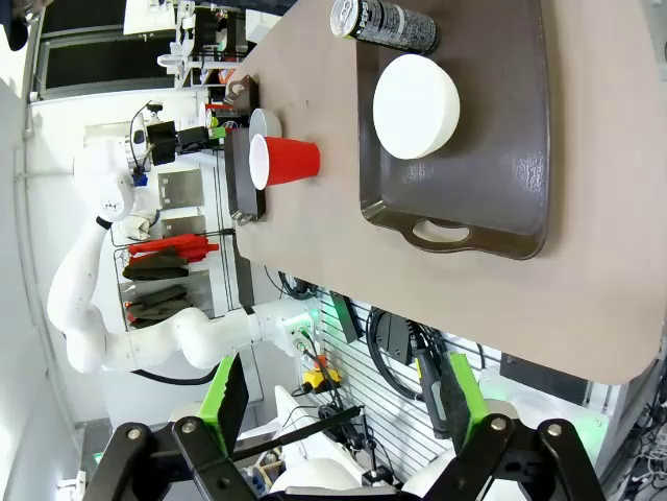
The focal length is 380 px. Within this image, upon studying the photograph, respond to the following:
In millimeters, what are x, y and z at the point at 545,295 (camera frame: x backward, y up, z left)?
(-325, -35, -198)

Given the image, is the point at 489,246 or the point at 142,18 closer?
the point at 489,246

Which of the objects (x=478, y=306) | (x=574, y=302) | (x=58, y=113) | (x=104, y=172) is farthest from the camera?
(x=58, y=113)

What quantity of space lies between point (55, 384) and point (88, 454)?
104.2cm

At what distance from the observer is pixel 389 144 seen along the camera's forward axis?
15.84 inches

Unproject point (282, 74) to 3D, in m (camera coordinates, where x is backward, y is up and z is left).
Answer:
(-0.750, 0.399, 0.121)

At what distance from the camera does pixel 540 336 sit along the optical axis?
0.335 meters

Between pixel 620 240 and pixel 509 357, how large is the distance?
1.027 ft

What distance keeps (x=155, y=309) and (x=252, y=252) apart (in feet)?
11.880

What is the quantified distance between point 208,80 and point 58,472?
4.721 m

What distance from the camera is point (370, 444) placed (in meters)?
0.926

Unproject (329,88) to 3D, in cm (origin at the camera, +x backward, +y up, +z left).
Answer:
(-60.0, 29.0, 1.5)

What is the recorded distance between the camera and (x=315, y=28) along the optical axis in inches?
23.89

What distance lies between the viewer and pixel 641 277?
0.776 feet

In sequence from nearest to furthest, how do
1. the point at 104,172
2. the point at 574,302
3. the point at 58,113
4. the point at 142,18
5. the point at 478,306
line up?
the point at 574,302, the point at 478,306, the point at 104,172, the point at 142,18, the point at 58,113

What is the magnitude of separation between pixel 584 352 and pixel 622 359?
0.041m

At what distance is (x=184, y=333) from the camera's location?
95.8 cm

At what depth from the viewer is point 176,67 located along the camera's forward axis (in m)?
2.854

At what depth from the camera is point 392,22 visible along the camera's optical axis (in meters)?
0.331

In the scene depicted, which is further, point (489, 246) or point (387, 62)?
point (387, 62)

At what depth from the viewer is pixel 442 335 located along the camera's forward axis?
0.677m

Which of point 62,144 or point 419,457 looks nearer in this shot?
point 419,457

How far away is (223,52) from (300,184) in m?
2.790
